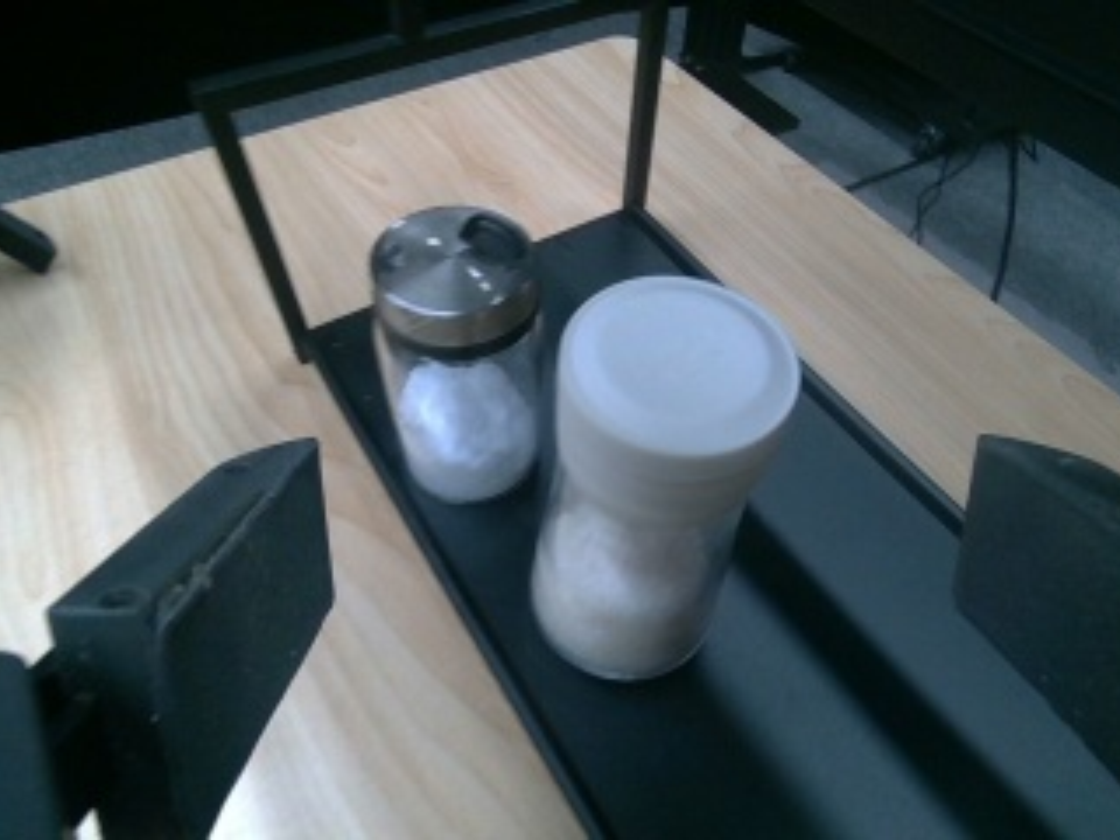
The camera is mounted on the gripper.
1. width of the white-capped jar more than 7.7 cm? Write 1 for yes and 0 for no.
0
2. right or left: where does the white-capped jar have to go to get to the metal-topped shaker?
Left
